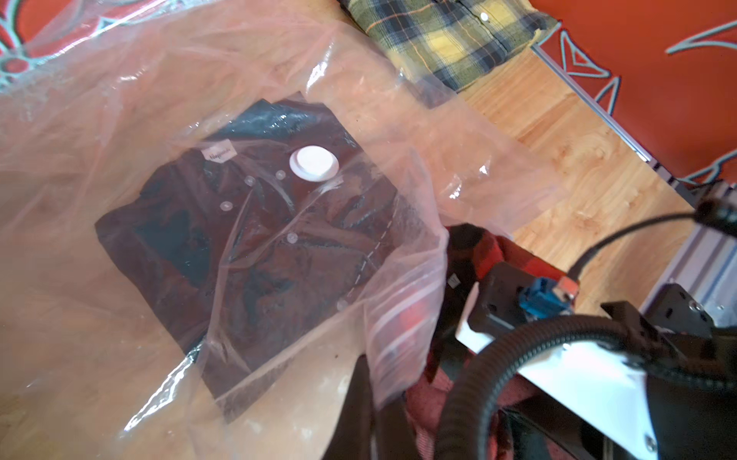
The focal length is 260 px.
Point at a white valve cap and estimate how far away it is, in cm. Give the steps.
Pixel: (313, 161)
Endpoints: (289, 163), (338, 163)
Size in pixels = 338 - 289 = 49 px
Physical size ≈ 6.0 cm
Depth = focal length × physical size / size in pixels = 260 × 6.0 / 49 = 31.8 cm
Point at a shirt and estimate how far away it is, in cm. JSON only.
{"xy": [451, 39], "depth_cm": 38.4}
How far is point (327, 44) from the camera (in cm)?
38.5
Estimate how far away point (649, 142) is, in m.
0.454
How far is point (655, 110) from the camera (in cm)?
42.9
